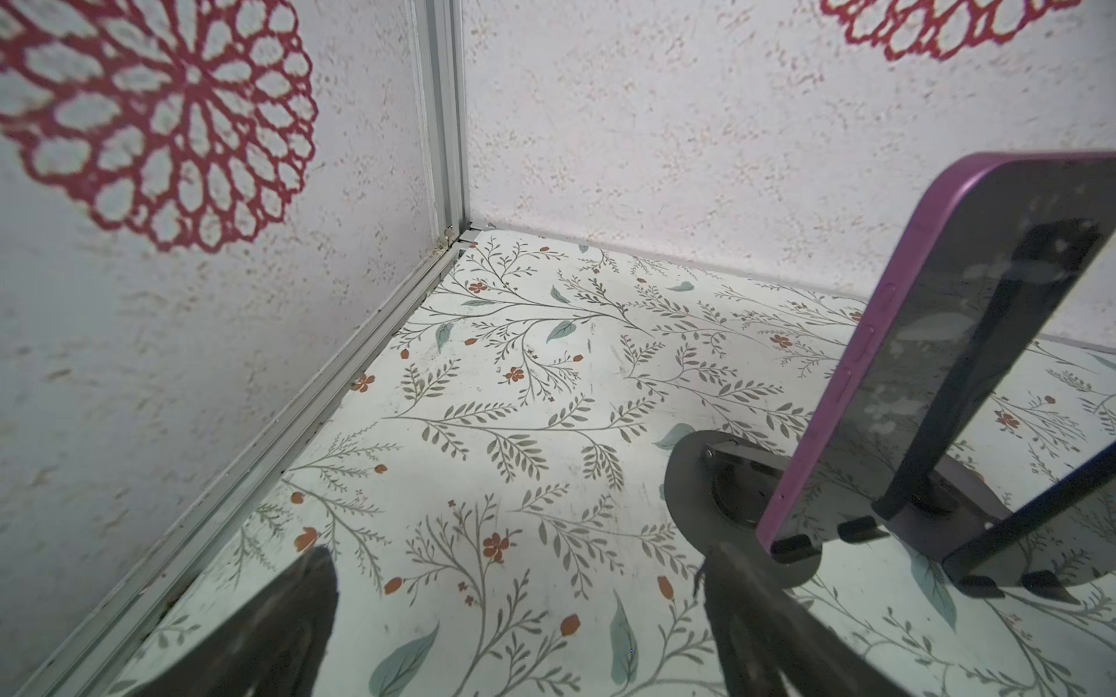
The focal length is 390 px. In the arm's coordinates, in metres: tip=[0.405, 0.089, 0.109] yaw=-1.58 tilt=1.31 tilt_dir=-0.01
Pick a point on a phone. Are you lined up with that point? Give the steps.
Phone: at (970, 327)
Going straight down, the gripper lands at: (518, 674)
Offset right in the image: about 0.136 m
Offset up in the image: about 0.053 m
Image right, in the arm's axes = (cos(yaw), sin(yaw)) = (cos(-1.58), sin(-1.58)) = (-0.009, -1.000)
Image up, in the arm's axes = (-sin(yaw), cos(yaw)) = (1.000, -0.009)
Move = offset right * image right + offset up * image up = 0.136 * (-0.009, -1.000) + 0.053 * (1.000, -0.009) = (0.052, -0.136) m
New position = tip + move = (0.405, 0.089) + (0.052, -0.136) = (0.457, -0.047) m
Length of the move = sqrt(0.052^2 + (-0.136)^2) = 0.146 m
Lined up (within 0.02 m)? 0.146 >= 0.02, so no
